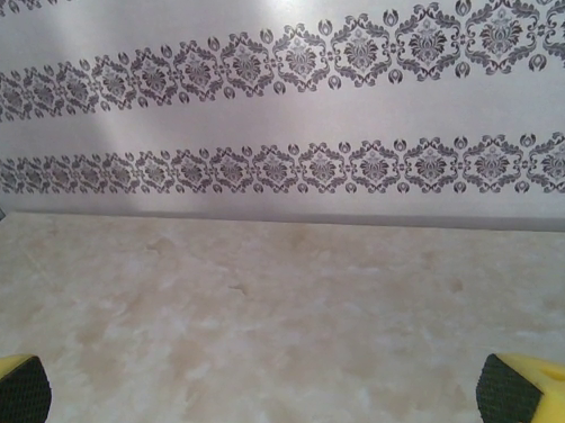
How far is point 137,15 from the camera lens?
1.512ft

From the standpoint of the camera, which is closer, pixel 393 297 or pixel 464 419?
pixel 464 419

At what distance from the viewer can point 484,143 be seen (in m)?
0.446

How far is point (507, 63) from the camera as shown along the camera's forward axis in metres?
0.393

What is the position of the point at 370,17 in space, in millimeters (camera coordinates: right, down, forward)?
(79, -175, 400)

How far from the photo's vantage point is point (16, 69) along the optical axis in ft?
1.826

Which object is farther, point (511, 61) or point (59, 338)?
point (59, 338)

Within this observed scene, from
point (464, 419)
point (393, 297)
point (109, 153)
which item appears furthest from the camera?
point (109, 153)

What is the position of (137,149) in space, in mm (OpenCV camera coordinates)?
(-195, -84, 587)

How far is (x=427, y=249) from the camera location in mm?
484

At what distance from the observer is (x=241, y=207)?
601 mm

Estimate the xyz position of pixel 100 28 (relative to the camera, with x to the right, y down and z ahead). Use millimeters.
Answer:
(-204, -205, 484)

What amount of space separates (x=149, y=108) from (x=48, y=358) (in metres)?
0.312

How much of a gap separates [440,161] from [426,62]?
0.109m

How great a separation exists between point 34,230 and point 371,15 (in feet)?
1.992

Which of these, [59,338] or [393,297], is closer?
[393,297]

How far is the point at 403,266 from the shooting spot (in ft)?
1.552

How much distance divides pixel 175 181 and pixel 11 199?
1.177ft

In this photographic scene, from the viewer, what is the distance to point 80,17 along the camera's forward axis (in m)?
0.481

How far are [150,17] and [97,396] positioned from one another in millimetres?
392

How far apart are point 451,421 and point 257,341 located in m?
0.185

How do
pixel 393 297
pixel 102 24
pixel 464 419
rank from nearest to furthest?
pixel 464 419 → pixel 393 297 → pixel 102 24

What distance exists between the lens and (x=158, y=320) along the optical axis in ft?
1.603
